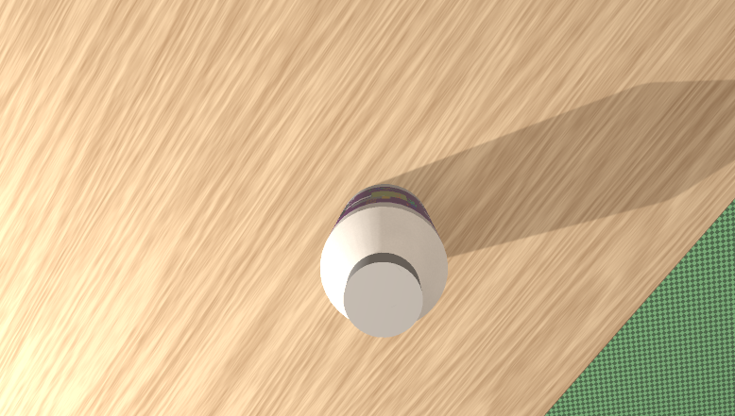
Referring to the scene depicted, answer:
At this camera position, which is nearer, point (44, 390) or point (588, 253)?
point (588, 253)

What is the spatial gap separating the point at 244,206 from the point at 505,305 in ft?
0.604

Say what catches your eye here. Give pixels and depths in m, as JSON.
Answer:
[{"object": "bottle", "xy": [384, 261], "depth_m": 0.166}]

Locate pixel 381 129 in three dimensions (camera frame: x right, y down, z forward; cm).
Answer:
(0.9, -4.9, 27.8)

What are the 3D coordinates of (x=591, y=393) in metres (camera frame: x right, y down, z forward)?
(0.633, 0.524, 1.249)

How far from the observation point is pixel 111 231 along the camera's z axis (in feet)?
0.976

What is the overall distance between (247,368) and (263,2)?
0.786ft

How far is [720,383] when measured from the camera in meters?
1.227

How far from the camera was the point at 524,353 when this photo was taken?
11.81 inches

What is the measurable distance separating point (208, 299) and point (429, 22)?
0.229 meters

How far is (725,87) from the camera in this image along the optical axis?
0.265m

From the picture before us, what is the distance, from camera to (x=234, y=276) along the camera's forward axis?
0.299m

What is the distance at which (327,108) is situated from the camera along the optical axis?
27.8cm

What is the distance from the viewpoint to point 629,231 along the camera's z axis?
0.283m

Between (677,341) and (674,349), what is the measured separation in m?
0.026

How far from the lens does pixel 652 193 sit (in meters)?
0.278
